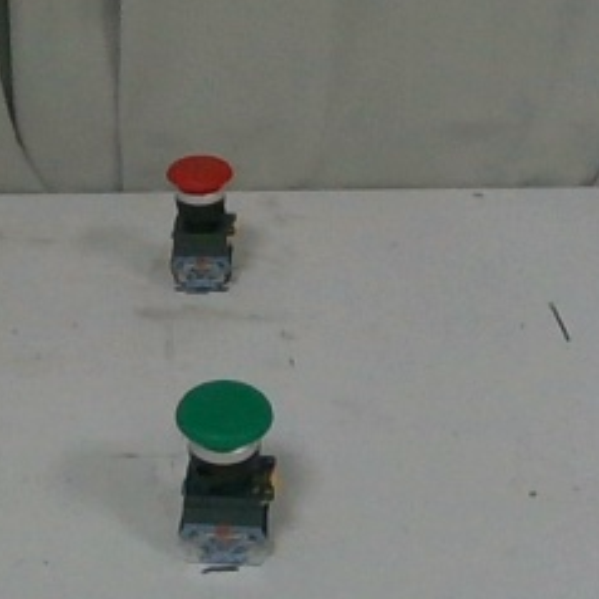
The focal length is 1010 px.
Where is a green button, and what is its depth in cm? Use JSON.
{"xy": [225, 416], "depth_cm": 39.4}
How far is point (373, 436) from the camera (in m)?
0.494
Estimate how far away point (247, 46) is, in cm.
63.7
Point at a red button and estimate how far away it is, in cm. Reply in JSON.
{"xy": [197, 174], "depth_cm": 57.6}
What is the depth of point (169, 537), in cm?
43.9
